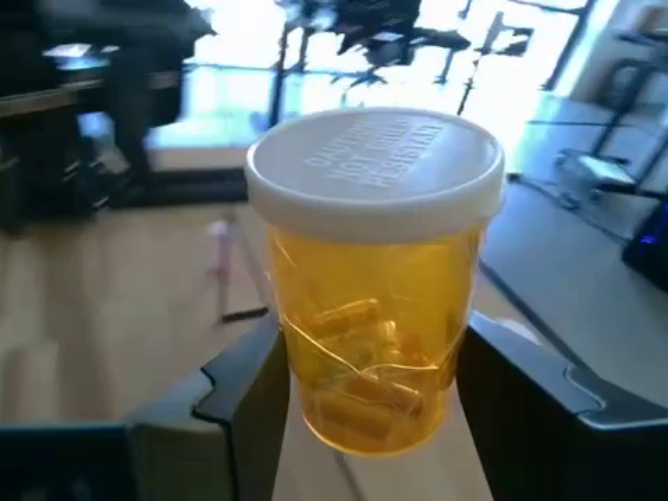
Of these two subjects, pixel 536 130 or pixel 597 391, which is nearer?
pixel 597 391

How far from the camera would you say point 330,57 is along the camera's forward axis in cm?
362.2

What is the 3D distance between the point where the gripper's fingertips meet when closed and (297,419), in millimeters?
348

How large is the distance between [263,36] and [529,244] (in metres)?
2.536

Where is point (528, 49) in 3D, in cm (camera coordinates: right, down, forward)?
(125.9, -130.6, 290.6)

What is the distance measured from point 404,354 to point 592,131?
196.84 inches

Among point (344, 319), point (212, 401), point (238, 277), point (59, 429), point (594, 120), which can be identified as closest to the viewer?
point (59, 429)

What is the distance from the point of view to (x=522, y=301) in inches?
81.03

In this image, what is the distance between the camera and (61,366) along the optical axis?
1.365 ft

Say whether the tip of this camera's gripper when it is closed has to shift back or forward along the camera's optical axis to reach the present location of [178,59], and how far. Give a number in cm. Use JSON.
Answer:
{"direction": "forward", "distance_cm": 15.5}

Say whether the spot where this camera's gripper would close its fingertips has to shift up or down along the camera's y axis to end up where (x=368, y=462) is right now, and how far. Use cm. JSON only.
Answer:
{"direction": "down", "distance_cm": 17.3}

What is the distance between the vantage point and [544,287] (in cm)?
218.6

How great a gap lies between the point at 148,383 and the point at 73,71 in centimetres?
29.2

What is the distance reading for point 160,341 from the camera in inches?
18.18

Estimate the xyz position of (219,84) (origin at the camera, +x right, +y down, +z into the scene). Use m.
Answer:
(-0.872, -1.263, 3.405)

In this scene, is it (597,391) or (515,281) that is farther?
(515,281)

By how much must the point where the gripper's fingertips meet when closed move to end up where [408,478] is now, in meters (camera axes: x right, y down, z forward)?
(0.056, 0.185, 0.291)

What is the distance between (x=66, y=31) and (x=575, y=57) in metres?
4.975

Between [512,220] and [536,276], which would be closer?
[536,276]

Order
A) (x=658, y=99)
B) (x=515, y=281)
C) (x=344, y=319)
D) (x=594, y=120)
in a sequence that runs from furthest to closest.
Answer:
(x=594, y=120) > (x=658, y=99) > (x=515, y=281) > (x=344, y=319)

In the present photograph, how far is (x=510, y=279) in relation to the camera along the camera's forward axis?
85.90 inches

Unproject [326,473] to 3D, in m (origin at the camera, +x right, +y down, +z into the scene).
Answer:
(-0.007, 0.194, 0.388)

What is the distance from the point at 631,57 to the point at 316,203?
528.6cm

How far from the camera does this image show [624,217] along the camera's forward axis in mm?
2940

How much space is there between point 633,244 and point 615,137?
187.8 centimetres

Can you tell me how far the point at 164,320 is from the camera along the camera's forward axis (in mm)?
484

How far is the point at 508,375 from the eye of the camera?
0.075 m
